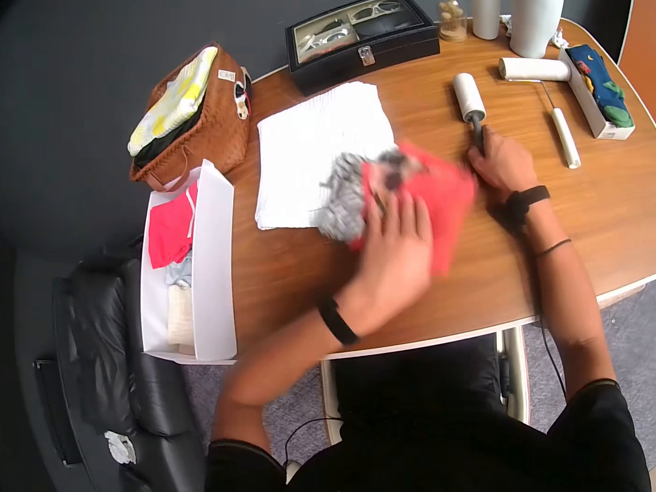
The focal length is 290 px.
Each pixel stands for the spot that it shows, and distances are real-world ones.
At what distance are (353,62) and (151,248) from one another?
61.4cm

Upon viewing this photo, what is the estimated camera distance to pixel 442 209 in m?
0.37

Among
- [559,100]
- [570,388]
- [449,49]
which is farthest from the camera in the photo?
[449,49]

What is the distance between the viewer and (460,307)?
1.321 feet

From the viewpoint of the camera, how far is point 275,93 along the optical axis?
687 millimetres

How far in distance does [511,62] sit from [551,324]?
0.51 meters

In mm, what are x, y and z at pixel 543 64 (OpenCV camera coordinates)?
(430, -397, 377)

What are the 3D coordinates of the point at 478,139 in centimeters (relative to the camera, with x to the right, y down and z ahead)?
(25.0, -18.6, 41.4)

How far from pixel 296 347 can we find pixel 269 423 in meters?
1.26

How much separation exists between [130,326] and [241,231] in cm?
132.7

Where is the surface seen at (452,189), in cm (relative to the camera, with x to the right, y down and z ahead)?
(17.7, -8.5, 38.0)

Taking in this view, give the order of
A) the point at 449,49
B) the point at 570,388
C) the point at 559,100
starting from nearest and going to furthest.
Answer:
the point at 570,388, the point at 559,100, the point at 449,49

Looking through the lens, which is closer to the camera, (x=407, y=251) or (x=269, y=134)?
(x=407, y=251)

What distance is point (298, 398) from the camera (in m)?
1.24

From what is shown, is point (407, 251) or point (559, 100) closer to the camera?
point (407, 251)

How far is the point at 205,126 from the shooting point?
0.50 m

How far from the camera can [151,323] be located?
0.54 meters

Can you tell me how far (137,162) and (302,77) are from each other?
1.374ft

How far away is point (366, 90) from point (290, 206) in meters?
0.29

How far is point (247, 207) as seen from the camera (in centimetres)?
61.6

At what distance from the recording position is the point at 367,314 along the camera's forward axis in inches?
12.77

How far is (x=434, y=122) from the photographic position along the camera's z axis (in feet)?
1.57

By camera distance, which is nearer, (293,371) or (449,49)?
(293,371)
